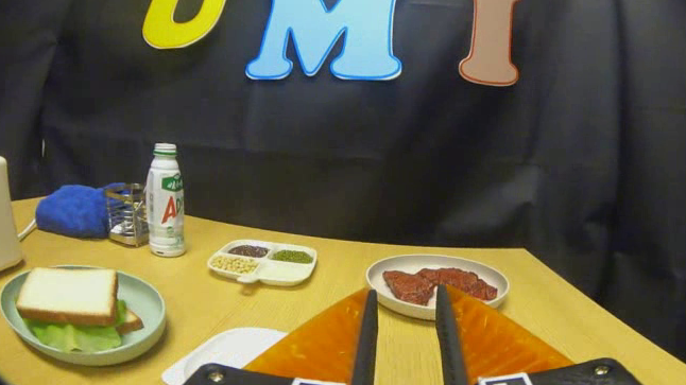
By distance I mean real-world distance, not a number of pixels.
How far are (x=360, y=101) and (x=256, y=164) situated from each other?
29.1cm

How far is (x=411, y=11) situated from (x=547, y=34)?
1.120ft

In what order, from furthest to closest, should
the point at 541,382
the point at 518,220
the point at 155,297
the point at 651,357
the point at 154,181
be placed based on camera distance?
1. the point at 518,220
2. the point at 154,181
3. the point at 155,297
4. the point at 651,357
5. the point at 541,382

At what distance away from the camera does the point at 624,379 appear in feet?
0.169

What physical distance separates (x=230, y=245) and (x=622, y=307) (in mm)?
895

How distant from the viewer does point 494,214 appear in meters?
0.743

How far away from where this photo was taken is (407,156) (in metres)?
0.743

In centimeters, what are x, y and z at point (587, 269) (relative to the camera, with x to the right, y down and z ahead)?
(57.6, 24.0, 67.5)

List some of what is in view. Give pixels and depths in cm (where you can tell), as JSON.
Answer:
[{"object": "wooden tabletop", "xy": [396, 384], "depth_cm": 28.1}, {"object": "bread slice", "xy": [68, 294]}, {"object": "green plate", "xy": [141, 336]}]

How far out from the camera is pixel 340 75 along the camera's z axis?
0.726m

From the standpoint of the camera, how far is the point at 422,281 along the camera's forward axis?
0.490 metres

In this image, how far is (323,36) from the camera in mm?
720

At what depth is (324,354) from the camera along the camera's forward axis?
0.333ft

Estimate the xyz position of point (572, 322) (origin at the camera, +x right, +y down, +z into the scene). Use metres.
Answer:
(0.287, 0.211, 0.355)

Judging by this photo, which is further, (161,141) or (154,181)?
(161,141)

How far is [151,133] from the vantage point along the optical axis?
0.834m

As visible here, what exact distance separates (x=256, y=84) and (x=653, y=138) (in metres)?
0.932

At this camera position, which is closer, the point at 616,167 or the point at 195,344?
the point at 195,344
